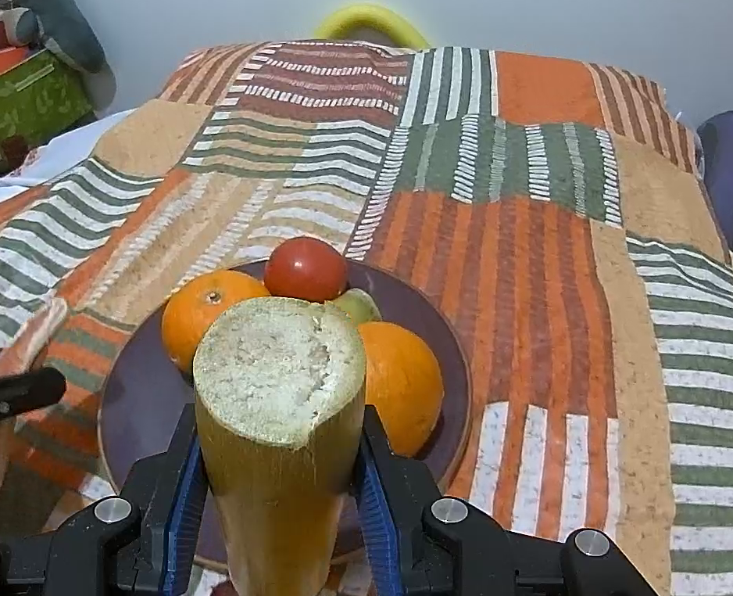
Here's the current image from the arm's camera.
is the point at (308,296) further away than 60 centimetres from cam no
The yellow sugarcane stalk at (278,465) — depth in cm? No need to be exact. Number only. 8
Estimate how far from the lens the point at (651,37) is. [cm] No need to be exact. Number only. 101
